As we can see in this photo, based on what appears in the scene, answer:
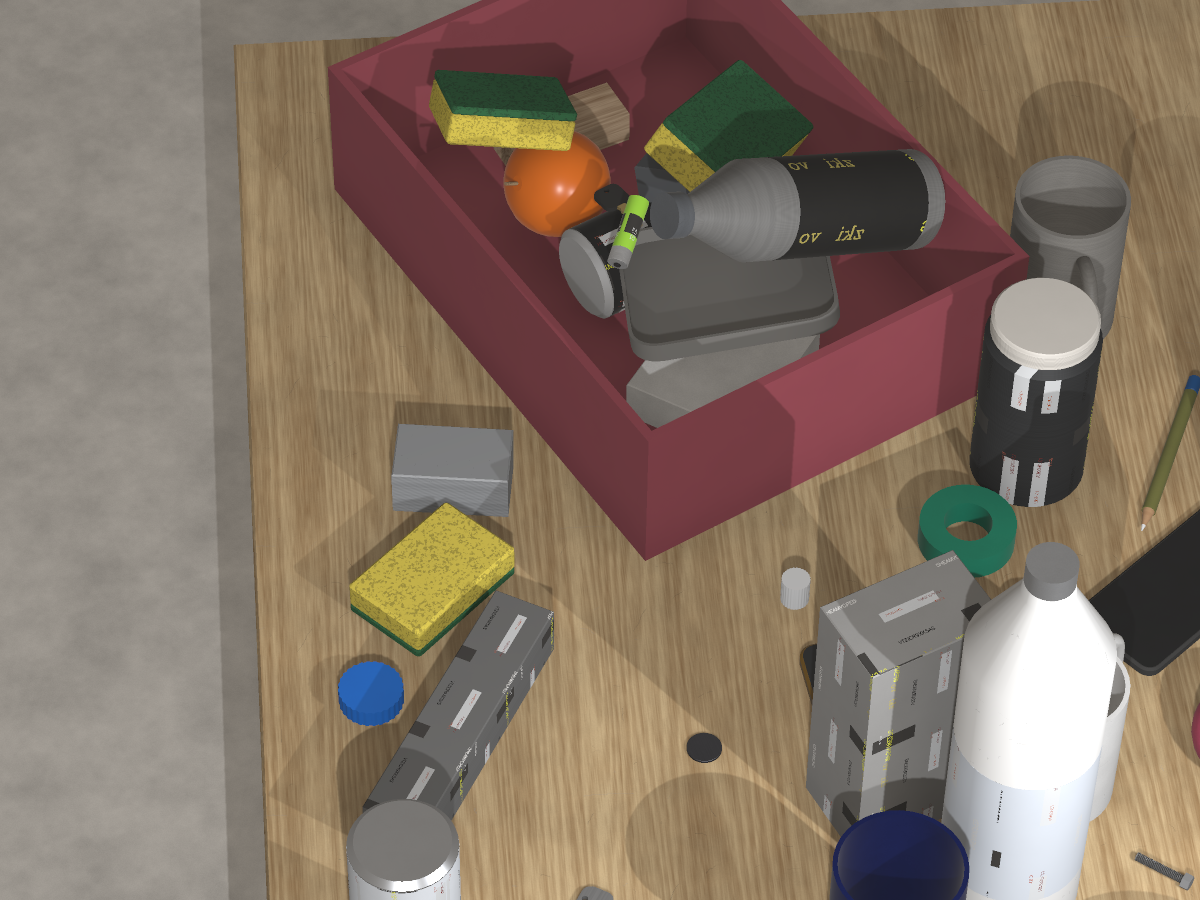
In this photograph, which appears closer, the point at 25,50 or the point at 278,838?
the point at 278,838

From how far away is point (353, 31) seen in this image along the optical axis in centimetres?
410.8

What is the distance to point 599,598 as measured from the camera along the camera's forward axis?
272.0cm

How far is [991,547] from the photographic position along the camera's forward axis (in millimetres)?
2726

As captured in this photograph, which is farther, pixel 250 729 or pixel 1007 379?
pixel 250 729

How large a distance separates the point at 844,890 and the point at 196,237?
1.641 m

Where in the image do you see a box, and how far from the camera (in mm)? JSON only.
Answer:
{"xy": [889, 692], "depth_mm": 2470}

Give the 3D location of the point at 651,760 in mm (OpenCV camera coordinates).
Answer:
(32, 195, 2636)

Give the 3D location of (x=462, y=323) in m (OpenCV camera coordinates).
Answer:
(-0.094, -0.086, 2.848)

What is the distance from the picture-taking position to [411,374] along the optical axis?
2.844 meters

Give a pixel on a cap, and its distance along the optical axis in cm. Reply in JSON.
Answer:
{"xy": [371, 693], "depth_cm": 265.1}

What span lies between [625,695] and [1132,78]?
2.209ft

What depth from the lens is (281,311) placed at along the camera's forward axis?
9.450ft

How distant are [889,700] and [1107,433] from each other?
1.350 ft

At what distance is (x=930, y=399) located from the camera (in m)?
2.806

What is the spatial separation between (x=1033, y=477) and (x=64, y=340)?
4.427ft

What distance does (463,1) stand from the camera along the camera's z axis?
4.137m

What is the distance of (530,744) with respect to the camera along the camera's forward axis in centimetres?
264.3

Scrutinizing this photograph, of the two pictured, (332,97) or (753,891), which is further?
(332,97)
